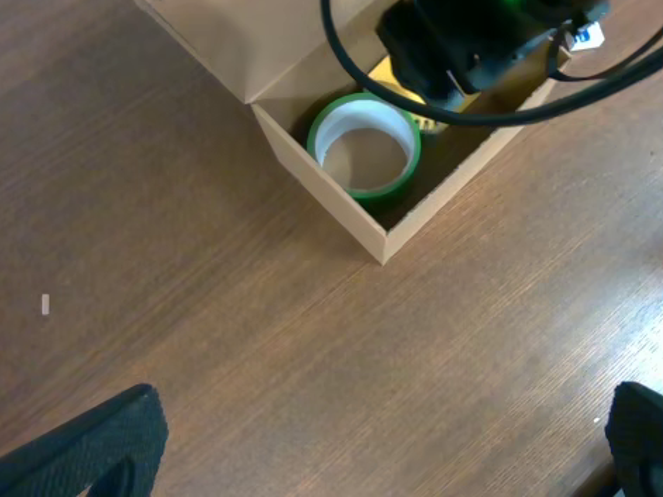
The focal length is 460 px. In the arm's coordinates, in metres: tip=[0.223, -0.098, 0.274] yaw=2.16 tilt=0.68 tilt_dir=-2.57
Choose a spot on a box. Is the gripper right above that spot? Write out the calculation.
Box: at (248, 31)
Going straight down, the gripper lands at: (385, 364)
Gap right in the picture ~ -0.103 m
Gap up in the picture ~ 0.237 m
Picture right, in the arm's axes = (cos(yaw), sin(yaw)) = (cos(2.16), sin(2.16)) = (-0.556, 0.831)
Picture up, in the arm's axes = (-sin(yaw), cos(yaw)) = (-0.831, -0.556)
Move = gap right * picture right + gap up * picture up = -0.103 * (-0.556, 0.831) + 0.237 * (-0.831, -0.556) = (-0.140, -0.217) m
Goal = tip + move = (0.223, -0.098) + (-0.140, -0.217) = (0.083, -0.315) m
Length of the move = sqrt((-0.140)**2 + (-0.217)**2) = 0.258 m
Lined up (within 0.02 m)? 0.258 >= 0.02, so no
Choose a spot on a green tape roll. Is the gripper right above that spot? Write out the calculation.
Green tape roll: at (358, 111)
Going straight down, the gripper lands at: (385, 364)
Gap right in the picture ~ -0.025 m
Gap up in the picture ~ 0.207 m
Picture right, in the arm's axes = (cos(yaw), sin(yaw)) = (cos(2.16), sin(2.16)) = (-0.556, 0.831)
Picture up, in the arm's axes = (-sin(yaw), cos(yaw)) = (-0.831, -0.556)
Move = gap right * picture right + gap up * picture up = -0.025 * (-0.556, 0.831) + 0.207 * (-0.831, -0.556) = (-0.158, -0.136) m
Goal = tip + move = (0.223, -0.098) + (-0.158, -0.136) = (0.065, -0.234) m
Length of the move = sqrt((-0.158)**2 + (-0.136)**2) = 0.208 m
Lined up (within 0.02 m)? 0.208 >= 0.02, so no
